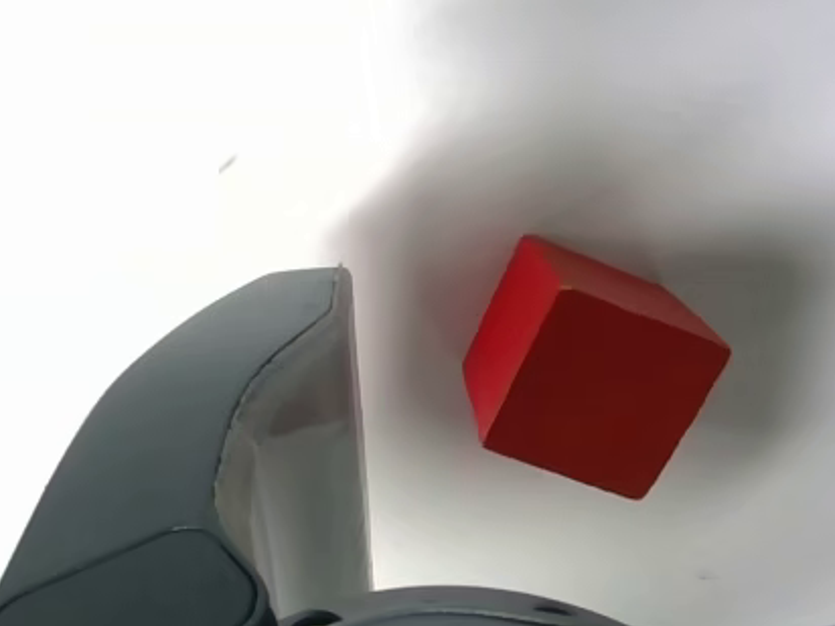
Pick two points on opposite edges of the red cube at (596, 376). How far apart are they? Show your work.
True size ≈ 5.2 cm
Endpoints: (480, 330), (696, 416)
Size in pixels = √((696 − 480)² + (416 − 330)²) = 232 px
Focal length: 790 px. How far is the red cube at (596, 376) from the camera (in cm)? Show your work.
Depth = focal length × true size / size in pixels = 790 × 5.2 / 232 = 17.7 cm
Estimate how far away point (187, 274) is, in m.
0.196
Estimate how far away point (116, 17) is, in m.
0.172
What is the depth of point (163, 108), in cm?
18.0
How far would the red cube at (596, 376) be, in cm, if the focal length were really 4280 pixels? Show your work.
Depth = focal length × true size / size in pixels = 4280 × 5.2 / 232 = 95.9 cm
